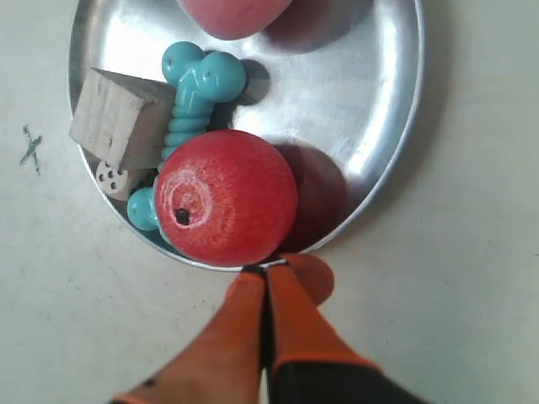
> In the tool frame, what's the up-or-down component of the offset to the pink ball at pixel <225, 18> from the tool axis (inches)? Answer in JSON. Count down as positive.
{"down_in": -3.0}
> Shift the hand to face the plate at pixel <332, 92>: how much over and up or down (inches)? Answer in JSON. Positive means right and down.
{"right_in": 1.6, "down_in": -1.4}
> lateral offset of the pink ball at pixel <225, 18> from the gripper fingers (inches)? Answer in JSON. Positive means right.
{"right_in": -0.8}
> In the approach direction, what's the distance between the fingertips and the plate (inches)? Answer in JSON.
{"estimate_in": 5.9}
